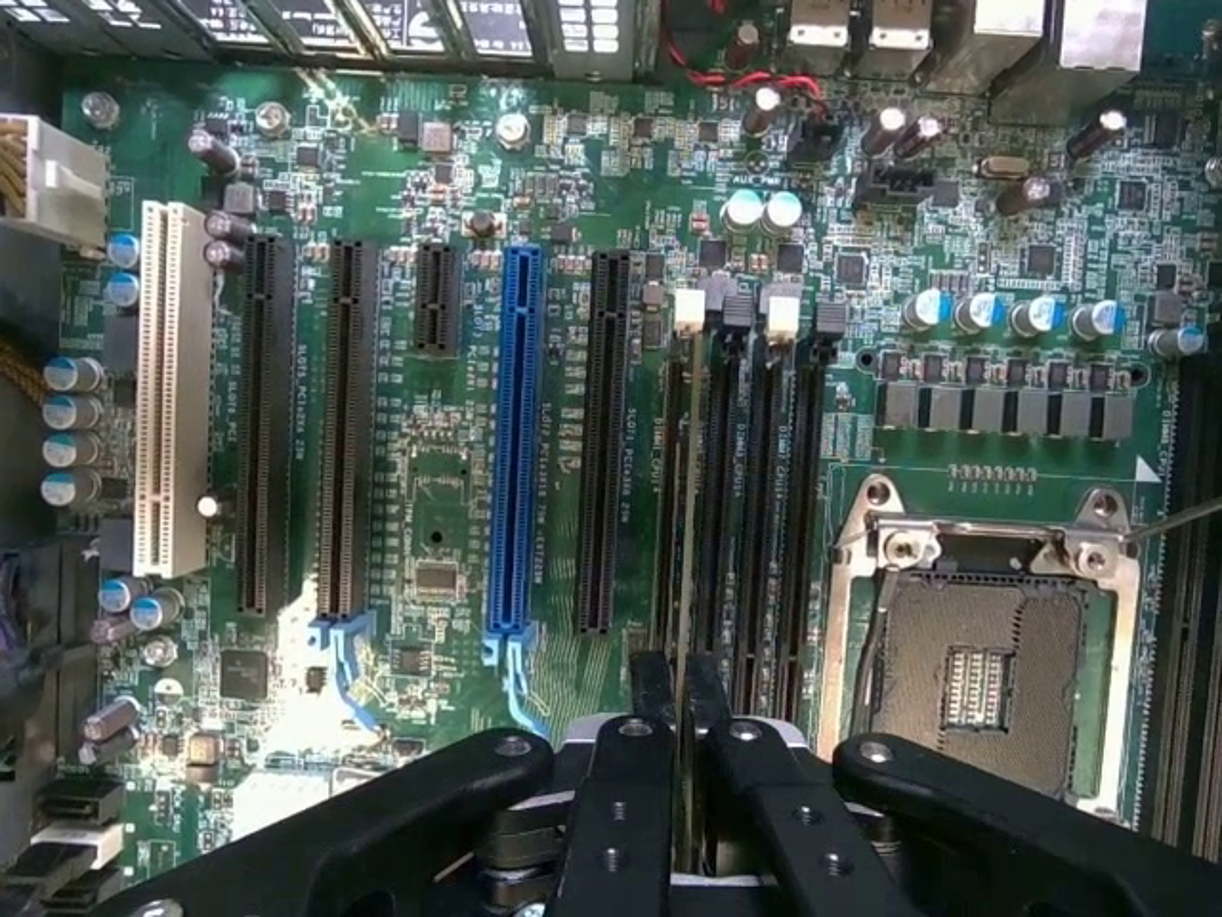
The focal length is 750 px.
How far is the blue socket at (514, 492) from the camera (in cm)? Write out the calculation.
Actual size ≈ 8.9 cm
Edge pixels: (508, 635), (526, 246)
Size in the image = √((526 − 508)² + (635 − 246)²) = 389 px
Distance from the camera = focal length × actual size ÷ size in the image = 750 × 8.9 ÷ 389 = 17.2 cm
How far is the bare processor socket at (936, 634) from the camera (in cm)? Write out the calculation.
Actual size ≈ 7.7 cm
Edge pixels: (825, 624), (1131, 652)
Size in the image = √((1131 − 825)² + (652 − 624)²) = 307 px
Distance from the camera = focal length × actual size ÷ size in the image = 750 × 7.7 ÷ 307 = 18.8 cm
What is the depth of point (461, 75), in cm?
17.8
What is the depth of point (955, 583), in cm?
18.2
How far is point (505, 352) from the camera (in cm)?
17.4
